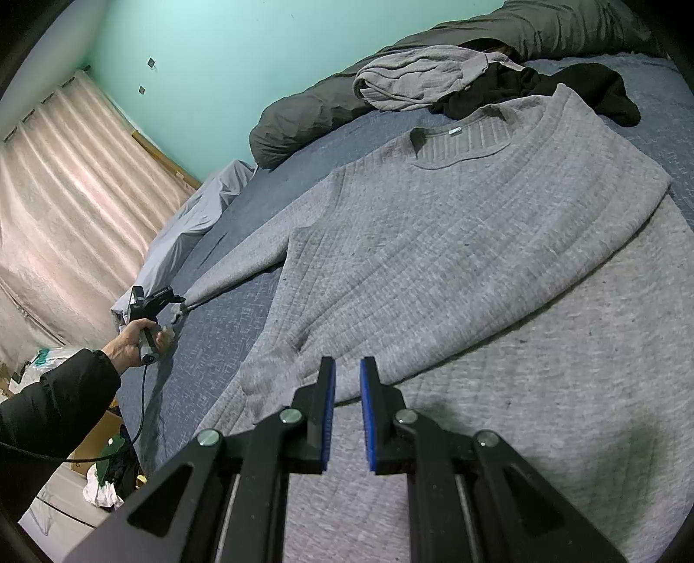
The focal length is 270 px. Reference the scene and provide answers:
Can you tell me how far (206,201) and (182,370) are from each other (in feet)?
3.536

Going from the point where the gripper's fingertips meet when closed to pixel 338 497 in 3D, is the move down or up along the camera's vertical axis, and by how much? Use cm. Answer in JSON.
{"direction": "down", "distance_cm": 9.3}

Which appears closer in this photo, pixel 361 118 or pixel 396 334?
pixel 396 334

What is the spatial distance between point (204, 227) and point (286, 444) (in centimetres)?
118.8

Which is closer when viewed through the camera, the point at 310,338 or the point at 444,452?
the point at 444,452

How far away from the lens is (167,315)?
0.655 meters

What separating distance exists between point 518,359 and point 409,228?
167mm

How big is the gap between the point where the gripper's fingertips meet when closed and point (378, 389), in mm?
36

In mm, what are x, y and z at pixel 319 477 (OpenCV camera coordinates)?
(-19, 125, 154)

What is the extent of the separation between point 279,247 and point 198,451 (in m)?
0.346

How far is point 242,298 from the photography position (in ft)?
1.356

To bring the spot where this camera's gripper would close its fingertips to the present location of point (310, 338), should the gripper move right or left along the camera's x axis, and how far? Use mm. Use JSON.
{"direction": "left", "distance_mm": 36}

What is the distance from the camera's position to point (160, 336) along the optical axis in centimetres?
43.8

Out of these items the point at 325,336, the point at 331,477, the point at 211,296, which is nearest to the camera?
the point at 331,477

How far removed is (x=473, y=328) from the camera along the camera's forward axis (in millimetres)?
151

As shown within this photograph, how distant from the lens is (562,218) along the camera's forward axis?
148 millimetres

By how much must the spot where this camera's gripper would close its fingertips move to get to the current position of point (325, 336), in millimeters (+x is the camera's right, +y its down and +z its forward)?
(-20, -1, 105)

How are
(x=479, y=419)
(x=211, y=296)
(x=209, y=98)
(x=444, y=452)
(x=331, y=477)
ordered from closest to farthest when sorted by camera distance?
1. (x=444, y=452)
2. (x=479, y=419)
3. (x=331, y=477)
4. (x=211, y=296)
5. (x=209, y=98)

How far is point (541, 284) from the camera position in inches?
5.39

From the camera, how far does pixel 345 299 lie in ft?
0.812

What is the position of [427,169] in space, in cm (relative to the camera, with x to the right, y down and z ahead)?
(10.6, -16.6, 30.8)

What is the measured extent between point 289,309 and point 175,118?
184.7 cm

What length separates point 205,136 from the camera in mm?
1293

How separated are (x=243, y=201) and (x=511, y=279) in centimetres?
105.1

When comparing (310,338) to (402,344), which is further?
(310,338)

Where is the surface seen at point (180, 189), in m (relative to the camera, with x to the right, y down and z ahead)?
(-1.199, -0.777, 1.537)

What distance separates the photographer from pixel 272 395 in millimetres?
232
